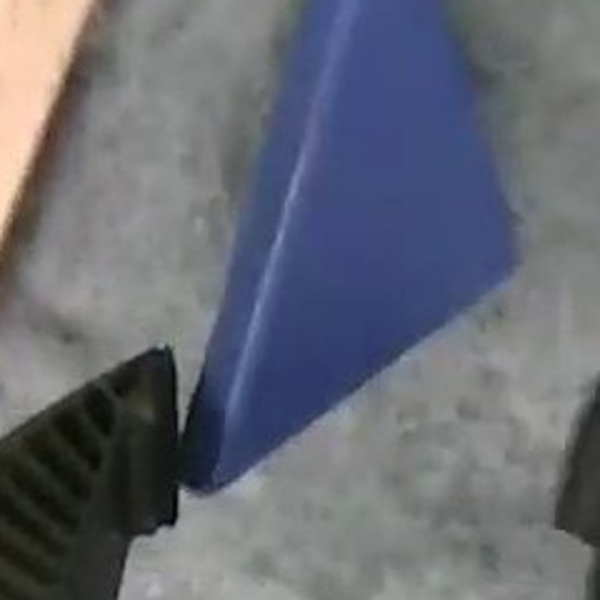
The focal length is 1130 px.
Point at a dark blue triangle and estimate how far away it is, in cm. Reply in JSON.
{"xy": [331, 228], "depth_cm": 11.6}
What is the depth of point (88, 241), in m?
0.141
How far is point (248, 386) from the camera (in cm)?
11.4
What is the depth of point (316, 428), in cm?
14.7
